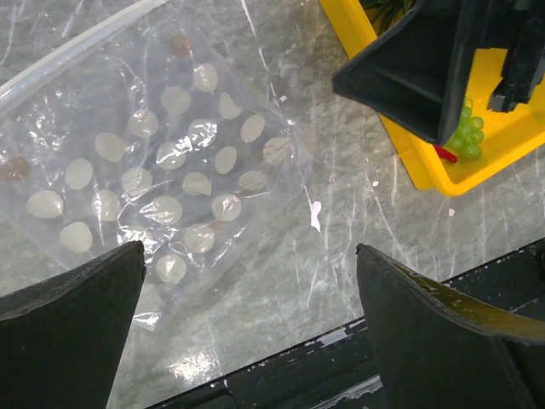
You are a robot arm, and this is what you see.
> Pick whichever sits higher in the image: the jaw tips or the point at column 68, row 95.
the point at column 68, row 95
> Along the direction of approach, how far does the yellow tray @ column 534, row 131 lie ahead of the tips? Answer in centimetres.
26.4 centimetres
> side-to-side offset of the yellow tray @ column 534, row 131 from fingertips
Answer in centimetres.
32.4 centimetres to the right
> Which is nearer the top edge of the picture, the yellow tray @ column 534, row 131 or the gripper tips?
the yellow tray @ column 534, row 131
